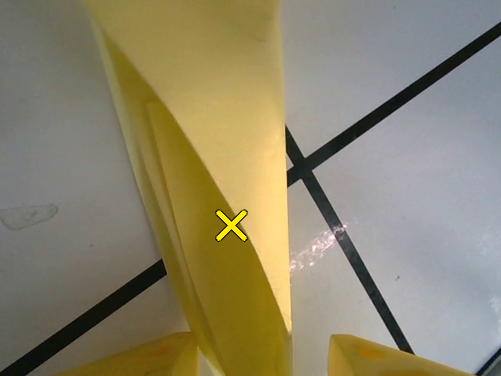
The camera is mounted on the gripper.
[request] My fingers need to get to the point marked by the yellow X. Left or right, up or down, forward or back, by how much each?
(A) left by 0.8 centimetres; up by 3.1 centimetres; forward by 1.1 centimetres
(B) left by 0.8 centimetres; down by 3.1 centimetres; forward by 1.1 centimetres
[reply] (A)
